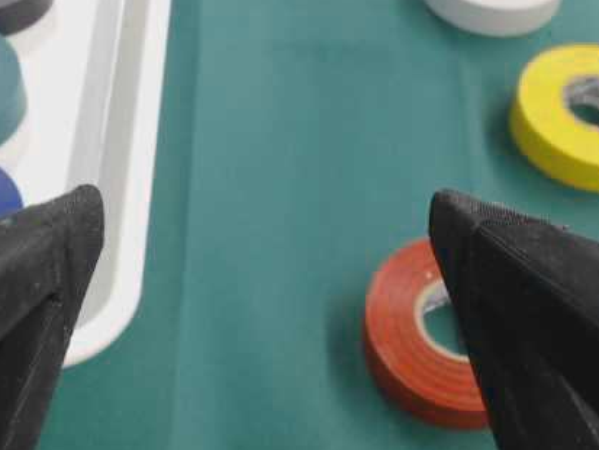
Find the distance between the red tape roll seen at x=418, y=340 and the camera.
34.6 cm
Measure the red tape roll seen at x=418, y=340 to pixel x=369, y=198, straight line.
7.9 cm
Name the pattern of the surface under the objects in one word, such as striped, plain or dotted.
plain
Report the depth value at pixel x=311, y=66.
44.4 cm
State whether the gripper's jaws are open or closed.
open
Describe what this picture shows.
A gripper with two dark fingers is above a teal cloth-like surface with red, yellow and white rolls of tape on it, beside a white tray holding more round items.
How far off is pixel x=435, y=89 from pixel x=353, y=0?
7.0 cm
